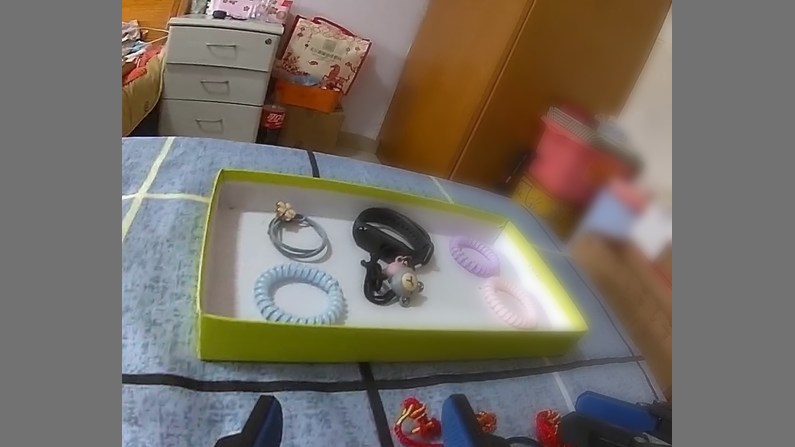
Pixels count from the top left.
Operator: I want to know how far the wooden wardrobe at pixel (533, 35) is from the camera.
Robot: 96.8 cm.
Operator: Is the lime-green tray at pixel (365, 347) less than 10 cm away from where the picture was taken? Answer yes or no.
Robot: No.
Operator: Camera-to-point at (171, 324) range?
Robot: 16.3 cm.
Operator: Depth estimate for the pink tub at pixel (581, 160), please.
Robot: 102.4 cm.
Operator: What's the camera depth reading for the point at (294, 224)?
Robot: 27.8 cm.
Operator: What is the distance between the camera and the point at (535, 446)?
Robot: 18.4 cm.
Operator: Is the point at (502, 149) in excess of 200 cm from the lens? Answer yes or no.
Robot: No.
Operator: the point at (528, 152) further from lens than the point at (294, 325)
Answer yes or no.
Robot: Yes.
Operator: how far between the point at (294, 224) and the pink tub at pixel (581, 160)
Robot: 100.7 cm.
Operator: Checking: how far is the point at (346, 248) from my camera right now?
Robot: 27.6 cm.
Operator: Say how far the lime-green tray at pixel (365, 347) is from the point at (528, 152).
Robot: 113.4 cm.
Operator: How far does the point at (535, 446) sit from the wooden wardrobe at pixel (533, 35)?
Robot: 111.8 cm.
